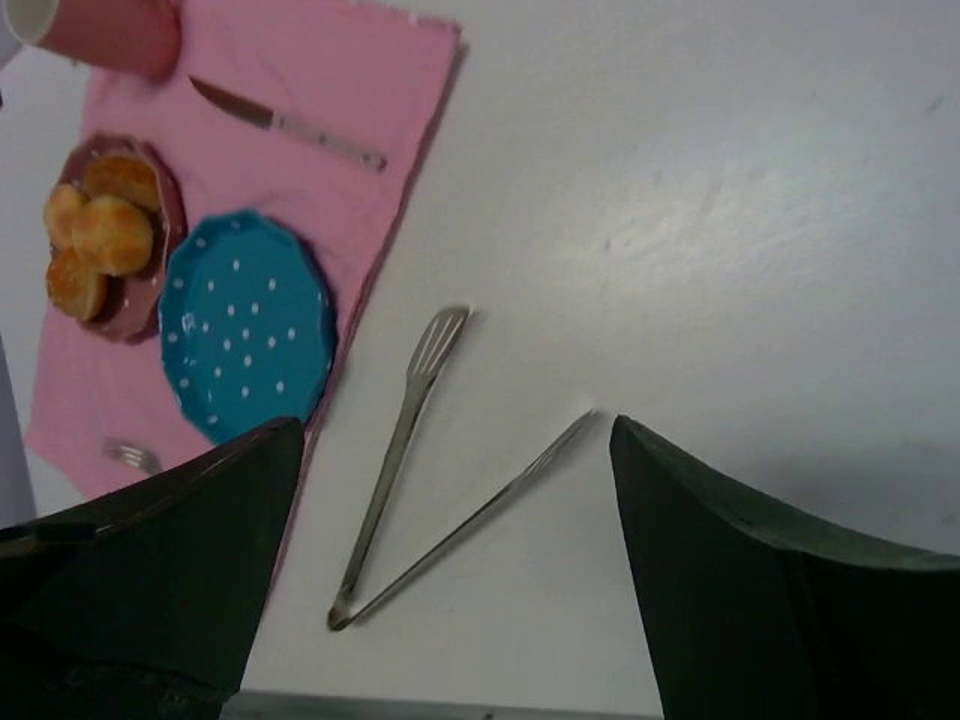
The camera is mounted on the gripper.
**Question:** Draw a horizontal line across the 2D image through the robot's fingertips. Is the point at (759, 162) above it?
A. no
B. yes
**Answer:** B

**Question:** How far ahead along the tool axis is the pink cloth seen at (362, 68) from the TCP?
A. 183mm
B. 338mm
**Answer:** B

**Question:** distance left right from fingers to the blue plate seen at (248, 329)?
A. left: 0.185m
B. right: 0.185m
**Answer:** A

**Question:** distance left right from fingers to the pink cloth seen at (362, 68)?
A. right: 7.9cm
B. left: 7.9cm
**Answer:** B

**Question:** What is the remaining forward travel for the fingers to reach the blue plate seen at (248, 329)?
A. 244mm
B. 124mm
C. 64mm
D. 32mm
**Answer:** A

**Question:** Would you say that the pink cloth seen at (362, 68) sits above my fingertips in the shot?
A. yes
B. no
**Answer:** A

